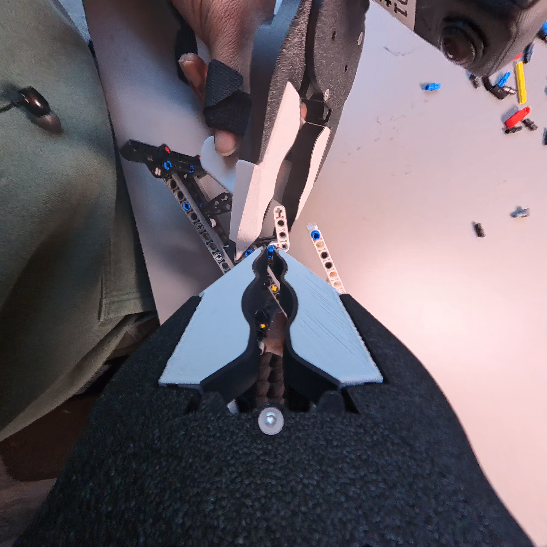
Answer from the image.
**closest to cam between the point at (x=484, y=110) and the long grey holed beam at (x=198, y=219)?**
long grey holed beam at (x=198, y=219)

**What's the z-distance of the point at (x=105, y=136) from the camera? Report lengths in mm. A rough figure will do.**
172

**is the green garment at (x=53, y=207) further away than 300 millimeters from cam
Return a boolean.**
False

